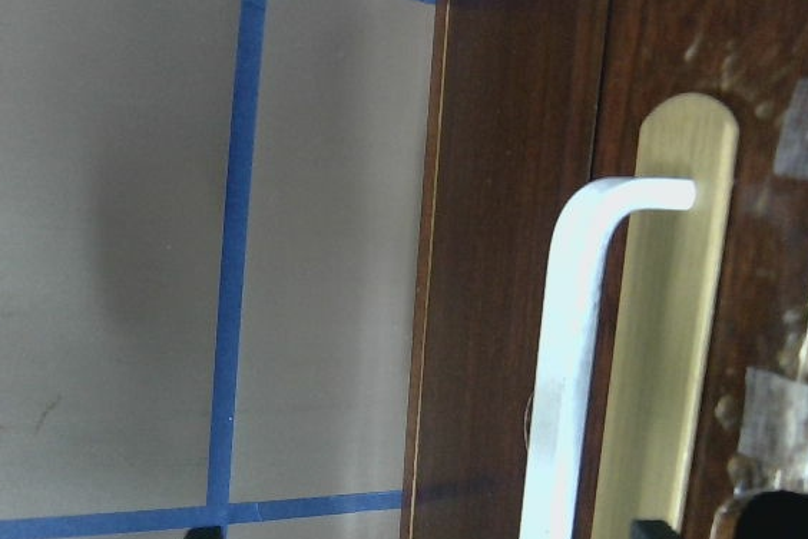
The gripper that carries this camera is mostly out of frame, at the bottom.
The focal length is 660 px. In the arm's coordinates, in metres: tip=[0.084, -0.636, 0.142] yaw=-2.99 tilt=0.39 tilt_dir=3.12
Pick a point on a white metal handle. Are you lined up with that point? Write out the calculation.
White metal handle: pixel (593, 211)
Going straight down, the gripper lands at: (272, 374)
Error right in the picture ≈ 0.041 m
Error up in the picture ≈ 0.077 m
Picture right, in the arm's axes = (cos(yaw), sin(yaw)) = (cos(-2.99), sin(-2.99)) = (-0.989, -0.151)
Picture up, in the arm's axes = (-sin(yaw), cos(yaw)) = (0.151, -0.989)
Move = error right * picture right + error up * picture up = 0.041 * (-0.989, -0.151) + 0.077 * (0.151, -0.989) = (-0.029, -0.082) m
Goal = tip + move = (0.084, -0.636) + (-0.029, -0.082) = (0.055, -0.718) m
Distance to move = sqrt((-0.029)^2 + (-0.082)^2) = 0.087 m
Lined up (within 0.02 m)? 0.087 >= 0.02, so no
